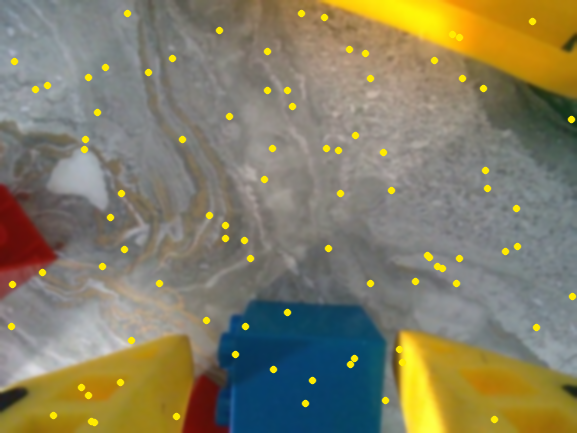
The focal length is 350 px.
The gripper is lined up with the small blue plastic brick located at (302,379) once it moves 0.2 cm to the right and 0.3 cm down.
